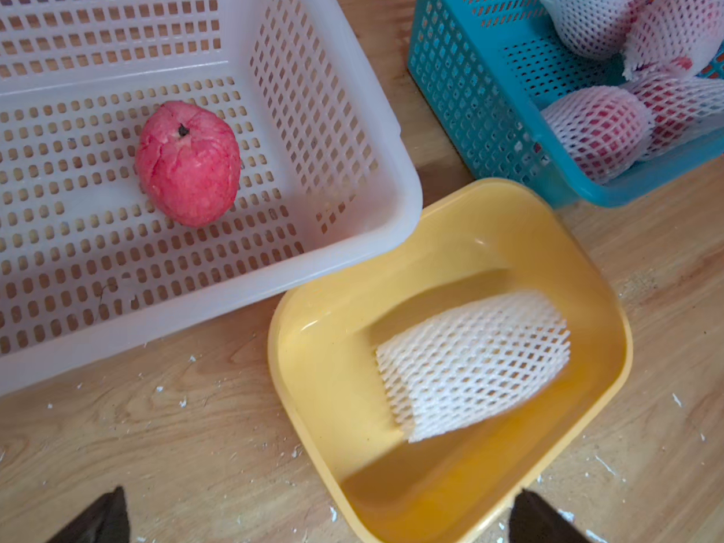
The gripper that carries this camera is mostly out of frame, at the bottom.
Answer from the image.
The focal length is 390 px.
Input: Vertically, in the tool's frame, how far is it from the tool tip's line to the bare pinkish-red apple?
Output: Around 4.9 cm up, I think.
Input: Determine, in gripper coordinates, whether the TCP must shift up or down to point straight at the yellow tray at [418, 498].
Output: Move the gripper down.
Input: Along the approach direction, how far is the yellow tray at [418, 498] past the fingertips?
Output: 11.2 cm more.
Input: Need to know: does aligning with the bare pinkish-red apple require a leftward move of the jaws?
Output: Yes.
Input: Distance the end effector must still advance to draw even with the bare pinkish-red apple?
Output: Roughly 18.1 cm.
